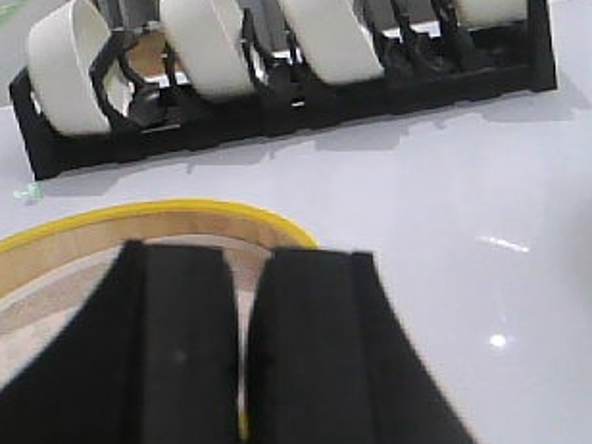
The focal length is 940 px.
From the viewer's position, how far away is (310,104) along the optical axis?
0.71 metres

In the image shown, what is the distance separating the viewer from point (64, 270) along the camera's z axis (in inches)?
19.65

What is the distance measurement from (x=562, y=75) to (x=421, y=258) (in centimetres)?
27.1

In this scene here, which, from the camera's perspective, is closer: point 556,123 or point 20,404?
point 20,404

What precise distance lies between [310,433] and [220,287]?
0.03 m

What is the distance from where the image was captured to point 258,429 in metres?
0.09

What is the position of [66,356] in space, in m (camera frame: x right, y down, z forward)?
(-0.022, 0.013, 0.090)

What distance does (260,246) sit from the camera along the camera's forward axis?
46.1 centimetres

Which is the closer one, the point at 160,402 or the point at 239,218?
the point at 160,402

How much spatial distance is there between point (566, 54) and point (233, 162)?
28.6 cm

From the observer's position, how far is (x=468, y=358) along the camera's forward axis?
1.440 feet

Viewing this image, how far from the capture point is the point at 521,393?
1.352ft

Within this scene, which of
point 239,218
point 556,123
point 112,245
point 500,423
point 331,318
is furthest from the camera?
point 556,123

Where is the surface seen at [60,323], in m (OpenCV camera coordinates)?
(-0.120, 0.052, 0.486)

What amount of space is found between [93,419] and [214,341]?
1.9 cm

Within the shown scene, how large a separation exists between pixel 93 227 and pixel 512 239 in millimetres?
225

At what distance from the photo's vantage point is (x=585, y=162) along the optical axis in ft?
1.93

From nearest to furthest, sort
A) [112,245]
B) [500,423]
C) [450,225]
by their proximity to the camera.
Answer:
[500,423]
[112,245]
[450,225]

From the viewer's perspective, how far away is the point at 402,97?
701 millimetres

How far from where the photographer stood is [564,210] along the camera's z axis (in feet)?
1.78

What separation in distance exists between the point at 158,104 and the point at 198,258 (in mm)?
673

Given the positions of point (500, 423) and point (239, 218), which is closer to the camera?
point (500, 423)

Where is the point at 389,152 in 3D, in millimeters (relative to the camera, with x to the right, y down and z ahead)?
(64, -48, 654)
